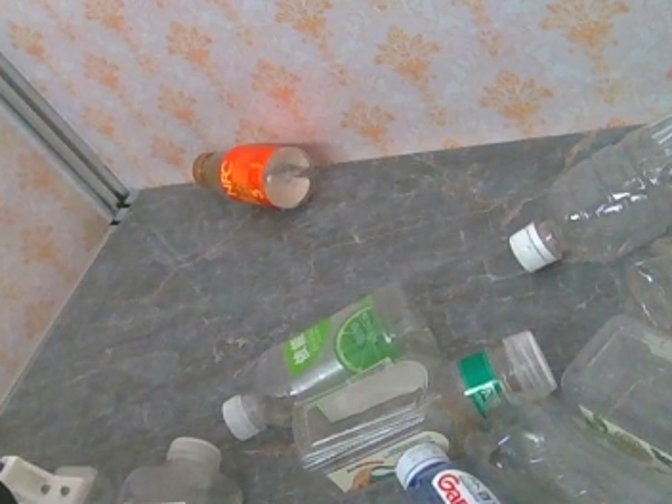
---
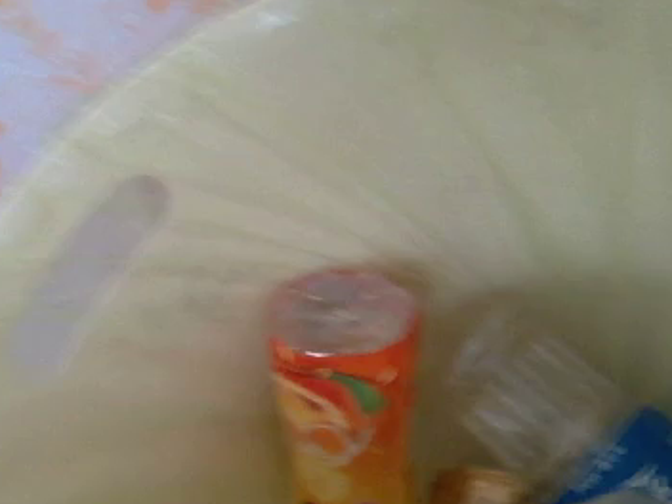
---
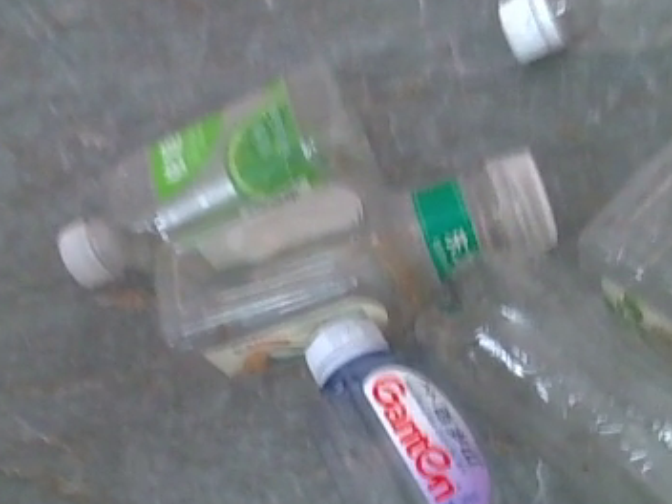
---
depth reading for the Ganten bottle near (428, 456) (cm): 24.6
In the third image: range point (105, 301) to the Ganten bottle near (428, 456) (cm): 22.1
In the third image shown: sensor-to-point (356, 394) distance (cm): 26.6
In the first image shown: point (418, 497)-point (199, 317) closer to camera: point (418, 497)
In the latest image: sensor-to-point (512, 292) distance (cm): 27.7
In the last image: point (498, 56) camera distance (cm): 38.5
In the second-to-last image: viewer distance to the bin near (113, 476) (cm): 27.2
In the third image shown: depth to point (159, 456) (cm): 34.0
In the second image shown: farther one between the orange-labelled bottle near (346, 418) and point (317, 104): orange-labelled bottle near (346, 418)
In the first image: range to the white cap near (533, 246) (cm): 52.8
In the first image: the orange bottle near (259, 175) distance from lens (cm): 70.5
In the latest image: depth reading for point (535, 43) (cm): 35.7
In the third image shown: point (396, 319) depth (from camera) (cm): 30.3
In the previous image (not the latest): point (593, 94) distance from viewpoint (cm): 22.4
